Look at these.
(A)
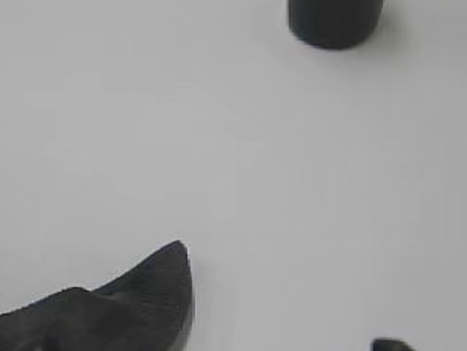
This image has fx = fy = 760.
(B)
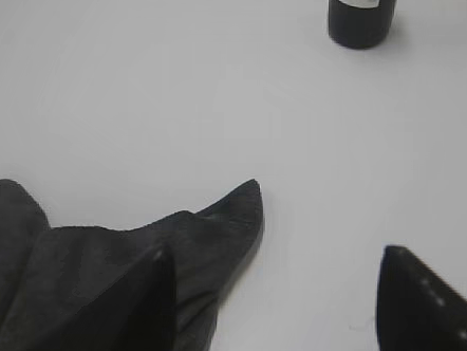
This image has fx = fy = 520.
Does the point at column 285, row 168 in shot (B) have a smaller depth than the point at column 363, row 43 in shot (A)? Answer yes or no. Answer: Yes.
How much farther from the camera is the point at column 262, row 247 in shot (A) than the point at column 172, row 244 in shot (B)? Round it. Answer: 5 cm.
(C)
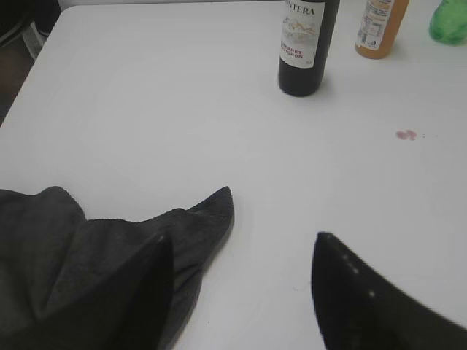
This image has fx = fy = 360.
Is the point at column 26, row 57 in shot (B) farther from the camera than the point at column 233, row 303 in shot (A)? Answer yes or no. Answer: Yes.
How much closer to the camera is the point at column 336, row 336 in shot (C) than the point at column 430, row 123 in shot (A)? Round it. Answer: 33 cm.
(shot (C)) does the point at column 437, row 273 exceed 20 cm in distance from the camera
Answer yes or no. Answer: Yes.
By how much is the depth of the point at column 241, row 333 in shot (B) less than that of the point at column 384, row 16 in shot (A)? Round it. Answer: 18 cm.
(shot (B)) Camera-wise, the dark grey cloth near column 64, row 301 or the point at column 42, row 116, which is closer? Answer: The dark grey cloth near column 64, row 301.
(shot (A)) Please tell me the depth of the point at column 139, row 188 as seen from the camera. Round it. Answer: Approximately 40 cm.
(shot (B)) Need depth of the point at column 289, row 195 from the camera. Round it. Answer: Approximately 37 cm.
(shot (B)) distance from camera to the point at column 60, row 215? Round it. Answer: Approximately 37 cm.
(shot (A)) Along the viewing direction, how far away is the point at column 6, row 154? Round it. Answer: Approximately 41 cm.
